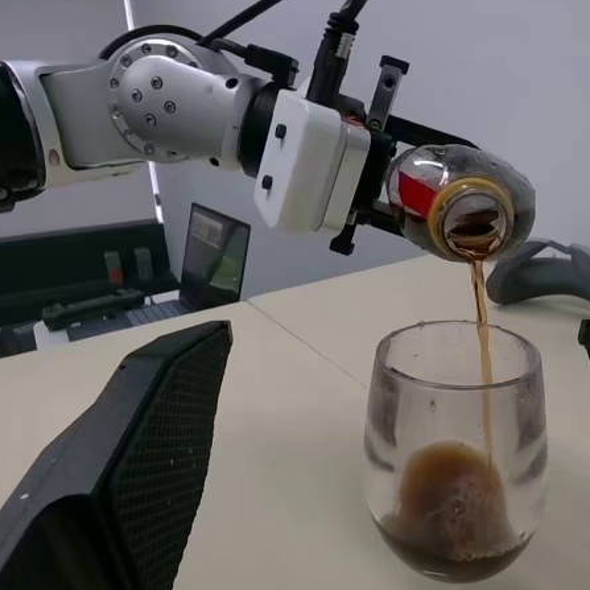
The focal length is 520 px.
Which side should I shove the drink from, right or left, so it slides out of the frame across the closer side edge?
Left
Viewed upside down, would the bottle @ (461, 202) look higher in the photo than the drink?
No
If someone blew on the drink from the side facing away from the middle of the photo, which way would it drift in the image, right or left?
Left
